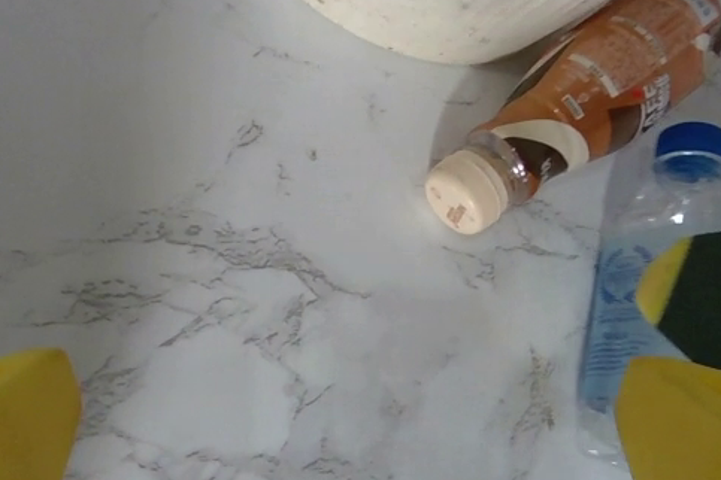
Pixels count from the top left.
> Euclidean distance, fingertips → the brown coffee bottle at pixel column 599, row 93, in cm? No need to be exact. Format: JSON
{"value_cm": 19}
